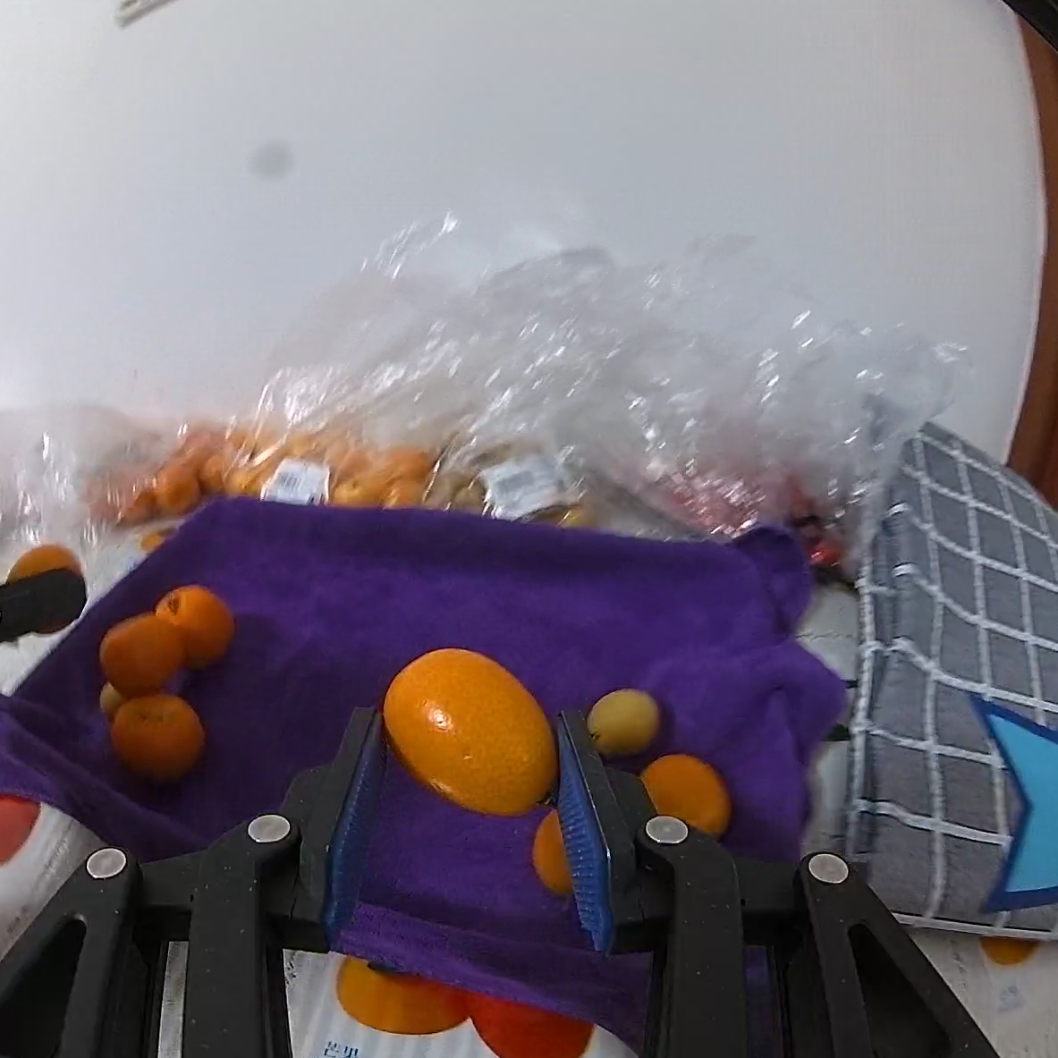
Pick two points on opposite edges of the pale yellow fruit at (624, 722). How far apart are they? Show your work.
True size ≈ 2.6 cm
Edges: (624, 689), (624, 757)
Size in the image = 757 - 689 = 68 px
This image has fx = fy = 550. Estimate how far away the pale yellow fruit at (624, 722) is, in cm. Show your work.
Distance from the camera = focal length * true size / size in the image = 550 * 2.6 / 68 = 21.0 cm
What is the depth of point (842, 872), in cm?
6.0
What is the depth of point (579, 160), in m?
0.301
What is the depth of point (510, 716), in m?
0.110
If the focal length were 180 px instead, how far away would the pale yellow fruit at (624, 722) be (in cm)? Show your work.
Distance from the camera = focal length * true size / size in the image = 180 * 2.6 / 68 = 6.9 cm
